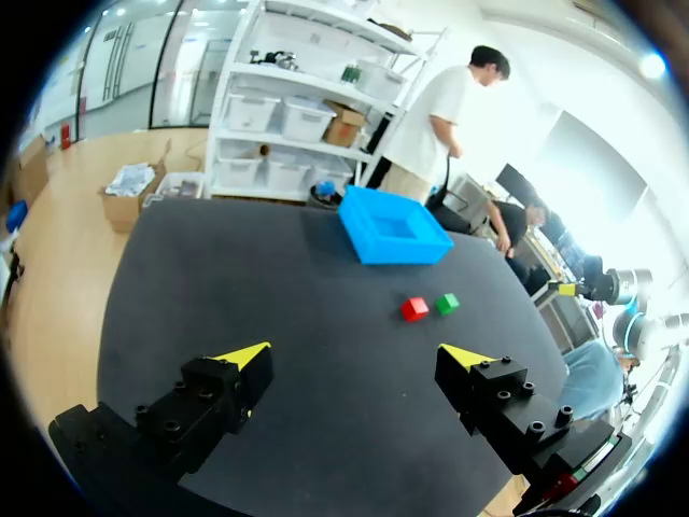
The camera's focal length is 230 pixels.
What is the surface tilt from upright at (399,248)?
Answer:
4°
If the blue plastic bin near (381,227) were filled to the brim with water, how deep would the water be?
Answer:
68 millimetres
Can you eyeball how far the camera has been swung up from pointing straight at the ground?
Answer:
49°
